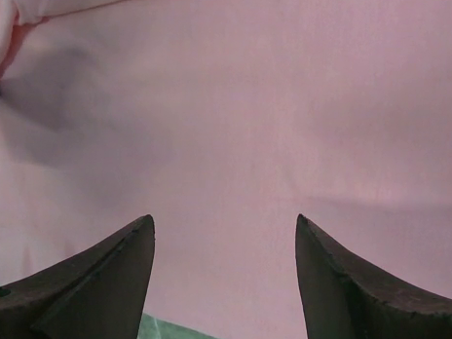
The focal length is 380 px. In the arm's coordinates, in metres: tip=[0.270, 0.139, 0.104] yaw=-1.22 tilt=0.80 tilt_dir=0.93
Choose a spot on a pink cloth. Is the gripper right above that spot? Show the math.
Pink cloth: at (223, 92)
Going straight down, the gripper lands at: (307, 178)
Gap right in the image ~ -0.057 m
Gap up in the image ~ 0.051 m
Image right, in the arm's axes = (cos(yaw), sin(yaw)) = (cos(-1.22), sin(-1.22)) = (0.344, -0.939)
Image up, in the arm's axes = (-sin(yaw), cos(yaw)) = (0.939, 0.344)
Move = gap right * image right + gap up * image up = -0.057 * (0.344, -0.939) + 0.051 * (0.939, 0.344) = (0.028, 0.071) m
Goal = tip + move = (0.270, 0.139) + (0.028, 0.071) = (0.298, 0.210) m
Length of the move = sqrt(0.028**2 + 0.071**2) = 0.076 m
Lined up (within 0.02 m)? 0.076 >= 0.02, so no
